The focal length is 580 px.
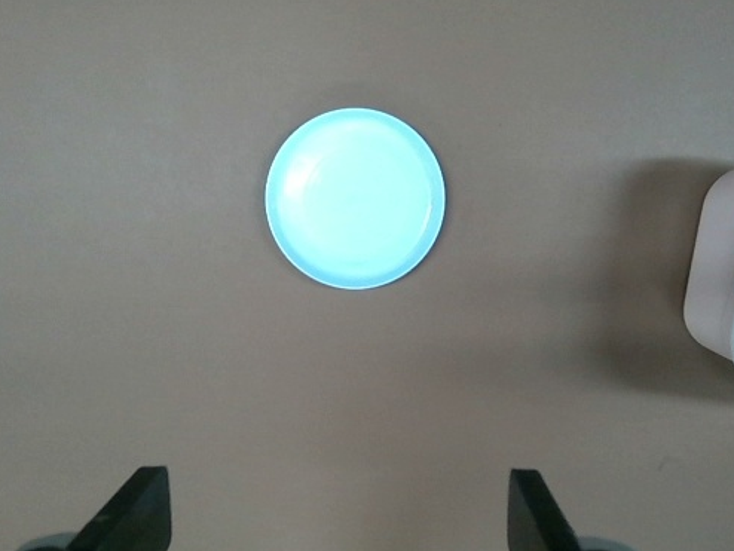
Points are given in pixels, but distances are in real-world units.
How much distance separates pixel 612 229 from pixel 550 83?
16.8 centimetres

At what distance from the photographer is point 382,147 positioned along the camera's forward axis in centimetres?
60.1

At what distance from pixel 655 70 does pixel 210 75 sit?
1.529 feet

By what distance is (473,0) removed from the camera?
23.32 inches

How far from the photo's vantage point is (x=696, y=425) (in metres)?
0.639

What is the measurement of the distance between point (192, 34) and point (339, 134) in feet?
0.603

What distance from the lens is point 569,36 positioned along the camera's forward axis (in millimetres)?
595

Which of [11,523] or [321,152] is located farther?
[11,523]

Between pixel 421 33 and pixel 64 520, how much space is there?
672 millimetres

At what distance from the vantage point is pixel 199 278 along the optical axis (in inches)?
24.65

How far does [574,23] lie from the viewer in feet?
1.948

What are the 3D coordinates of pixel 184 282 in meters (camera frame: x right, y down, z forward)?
(-0.197, 0.008, 0.627)

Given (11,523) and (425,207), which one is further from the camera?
(11,523)

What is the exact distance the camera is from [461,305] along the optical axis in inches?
24.69

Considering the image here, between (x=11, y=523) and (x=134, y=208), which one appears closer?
(x=134, y=208)

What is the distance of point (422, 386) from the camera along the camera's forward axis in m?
0.637

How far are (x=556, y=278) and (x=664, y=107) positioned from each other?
21.2cm

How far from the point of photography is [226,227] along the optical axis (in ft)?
2.035

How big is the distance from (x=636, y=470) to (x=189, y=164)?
60.2 centimetres

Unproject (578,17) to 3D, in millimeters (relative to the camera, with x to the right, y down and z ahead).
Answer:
(219, -268, 593)

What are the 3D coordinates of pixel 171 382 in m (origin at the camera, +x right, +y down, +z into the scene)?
(-0.217, 0.119, 0.639)
